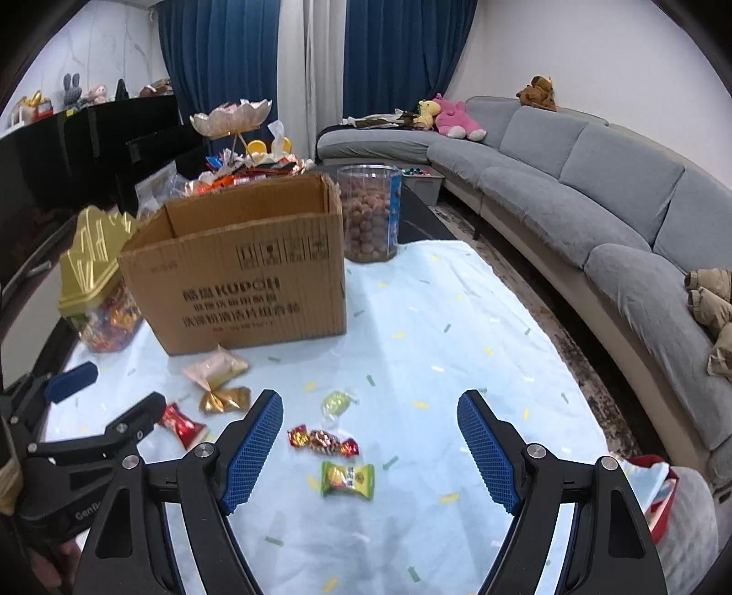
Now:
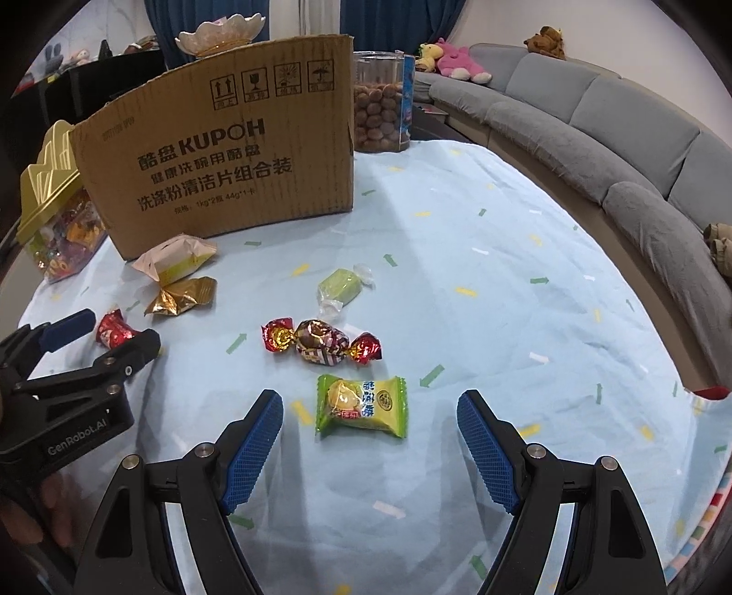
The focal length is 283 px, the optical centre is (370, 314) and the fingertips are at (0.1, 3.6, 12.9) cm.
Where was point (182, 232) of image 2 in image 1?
[219, 343]
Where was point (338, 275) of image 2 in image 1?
[334, 396]
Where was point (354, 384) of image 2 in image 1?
[342, 467]
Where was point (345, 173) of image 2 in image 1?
[339, 311]
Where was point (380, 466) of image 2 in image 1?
[357, 513]
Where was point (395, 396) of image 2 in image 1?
[366, 475]
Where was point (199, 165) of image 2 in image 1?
[232, 303]
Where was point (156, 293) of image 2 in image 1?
[203, 391]
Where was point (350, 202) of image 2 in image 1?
[344, 329]
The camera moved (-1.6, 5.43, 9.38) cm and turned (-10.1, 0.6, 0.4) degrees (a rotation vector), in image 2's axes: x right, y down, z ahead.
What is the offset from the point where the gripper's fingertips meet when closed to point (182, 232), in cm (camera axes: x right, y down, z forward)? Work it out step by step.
In image 1: (219, 343)
Lens distortion: too large to triangulate
Depth ≈ 19.6 cm
Right of the camera ≈ -16.1 cm
Down from the camera ≈ -7.1 cm
From the fingertips = (right, down, depth) - fingertips = (-16.1, -7.1, 19.6) - (0.1, 3.6, 12.9) = (-16.2, -10.7, 6.7) cm
Between the fingers? no
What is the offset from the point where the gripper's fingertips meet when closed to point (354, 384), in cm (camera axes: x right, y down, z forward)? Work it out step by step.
In image 1: (342, 467)
Lens distortion: too large to triangulate
Depth ≈ 12.4 cm
Right of the camera = (x - centre x) * depth / focal length = (354 - 370) * 12.4 / 283 = -0.7 cm
Down from the camera = (y - centre y) * depth / focal length = (384 - 314) * 12.4 / 283 = 3.1 cm
From the fingertips = (right, down, depth) - fingertips = (-0.7, 3.1, 12.4) - (0.1, 3.6, 12.9) = (-0.8, -0.5, -0.5) cm
Between the fingers? yes
